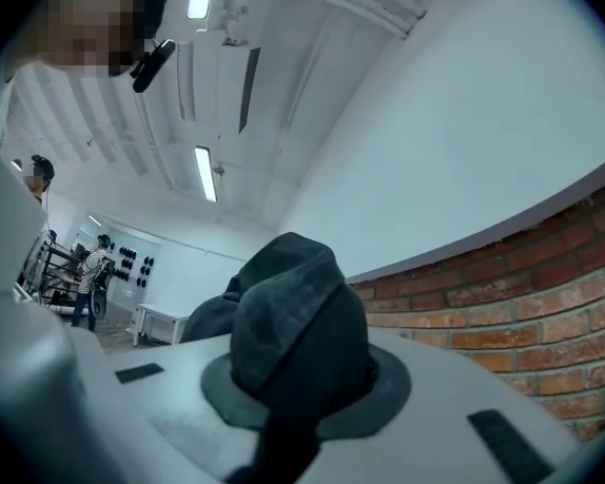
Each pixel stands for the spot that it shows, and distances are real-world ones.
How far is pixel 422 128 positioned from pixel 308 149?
5.625 ft

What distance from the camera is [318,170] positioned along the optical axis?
1.608m

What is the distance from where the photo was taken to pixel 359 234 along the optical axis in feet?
2.121

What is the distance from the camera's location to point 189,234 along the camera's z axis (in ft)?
10.124

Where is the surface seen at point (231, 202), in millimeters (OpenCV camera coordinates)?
(-1555, -841, 3279)

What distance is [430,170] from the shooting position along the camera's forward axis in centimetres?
36.0

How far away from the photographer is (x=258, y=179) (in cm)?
257.6

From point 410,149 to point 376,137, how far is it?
0.991 ft

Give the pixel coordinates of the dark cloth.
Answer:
(287, 323)

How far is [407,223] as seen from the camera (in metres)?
0.420

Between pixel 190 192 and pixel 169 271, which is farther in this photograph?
pixel 190 192

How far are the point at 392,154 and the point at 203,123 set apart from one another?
1841mm

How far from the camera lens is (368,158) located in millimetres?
712

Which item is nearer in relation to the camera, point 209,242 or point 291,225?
point 291,225

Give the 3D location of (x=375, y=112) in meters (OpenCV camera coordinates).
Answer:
(0.422, -0.768, 0.723)

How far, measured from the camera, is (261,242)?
3612 mm

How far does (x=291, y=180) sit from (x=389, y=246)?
7.278 ft

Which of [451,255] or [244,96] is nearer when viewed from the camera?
[451,255]
